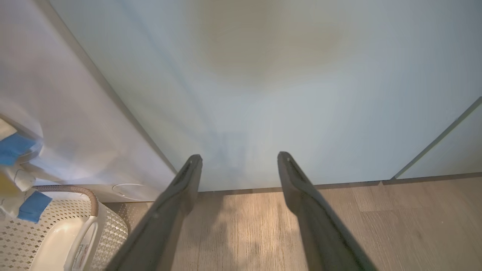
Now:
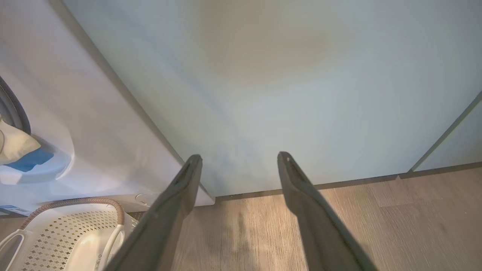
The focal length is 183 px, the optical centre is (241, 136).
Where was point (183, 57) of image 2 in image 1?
[163, 41]
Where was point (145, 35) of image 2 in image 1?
[120, 12]
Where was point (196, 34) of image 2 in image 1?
[178, 16]
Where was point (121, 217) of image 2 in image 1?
[95, 208]
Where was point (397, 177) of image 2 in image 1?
[380, 183]
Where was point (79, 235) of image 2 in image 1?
[52, 223]
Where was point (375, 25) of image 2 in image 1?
[375, 25]
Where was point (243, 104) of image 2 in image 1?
[228, 99]
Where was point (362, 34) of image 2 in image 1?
[360, 33]
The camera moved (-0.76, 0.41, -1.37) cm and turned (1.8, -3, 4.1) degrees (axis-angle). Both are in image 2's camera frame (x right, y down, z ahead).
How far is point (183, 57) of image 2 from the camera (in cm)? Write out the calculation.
Same point in image 1: (163, 41)
Lens distortion: small
Corrected for the turn = (163, 41) rotated by (-1.8, 3, -4.1) degrees = (169, 55)
Parallax in x = 169 − 183 = -14 px
Pixels from centre = 169 − 241 = -72 px
Depth = (focal length × move right − pixels from centre × move ahead) / parallax = (183 × (-0.76) − (-72) × (-1.37)) / (-14) = (-139.08 − 98.64) / (-14) = -237.72 / (-14) = 17.0 cm
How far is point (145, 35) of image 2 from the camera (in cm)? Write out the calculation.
Same point in image 1: (120, 12)
Lens distortion: too large to triangulate
Depth ≈ 14.6 cm
